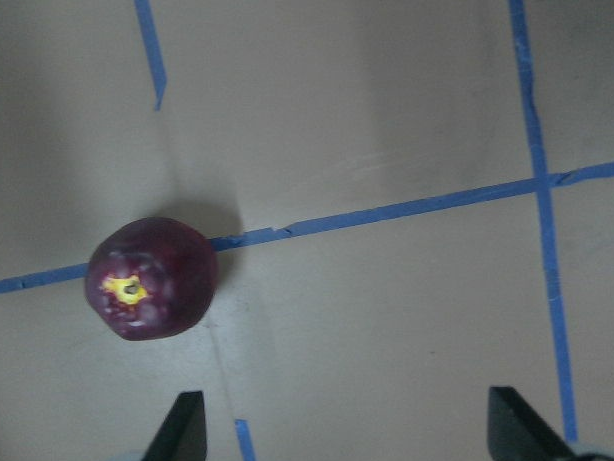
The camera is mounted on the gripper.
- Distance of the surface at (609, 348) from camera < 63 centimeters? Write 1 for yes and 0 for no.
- 1
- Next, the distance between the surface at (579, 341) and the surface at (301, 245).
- 21.4 centimeters
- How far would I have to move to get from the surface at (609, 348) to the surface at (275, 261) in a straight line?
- 25.1 centimeters
